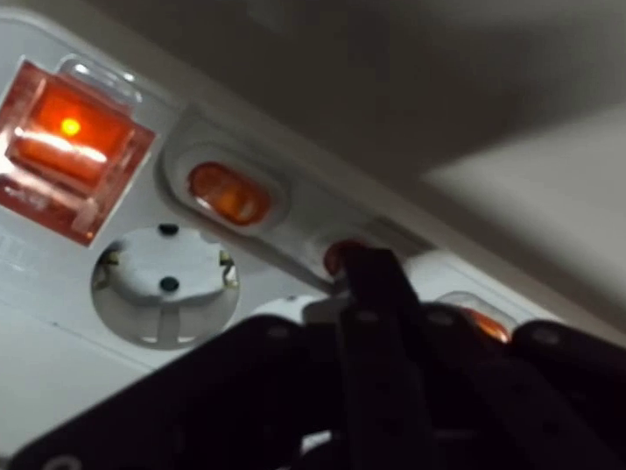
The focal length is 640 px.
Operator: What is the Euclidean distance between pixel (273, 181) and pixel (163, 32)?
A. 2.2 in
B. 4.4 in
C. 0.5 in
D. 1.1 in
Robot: A.
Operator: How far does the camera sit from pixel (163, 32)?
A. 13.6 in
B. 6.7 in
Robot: B.
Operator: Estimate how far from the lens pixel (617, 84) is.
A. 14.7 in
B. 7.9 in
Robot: B.
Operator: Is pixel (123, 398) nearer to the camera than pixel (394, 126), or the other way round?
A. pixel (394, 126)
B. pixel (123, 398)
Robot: B.
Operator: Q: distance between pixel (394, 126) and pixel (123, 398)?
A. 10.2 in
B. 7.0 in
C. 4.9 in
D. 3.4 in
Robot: C.
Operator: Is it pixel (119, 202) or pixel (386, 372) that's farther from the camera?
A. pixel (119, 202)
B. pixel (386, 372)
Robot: A.
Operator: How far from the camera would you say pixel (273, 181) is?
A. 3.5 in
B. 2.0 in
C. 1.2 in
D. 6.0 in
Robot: D.
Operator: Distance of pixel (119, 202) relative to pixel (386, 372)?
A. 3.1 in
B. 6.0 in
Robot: A.
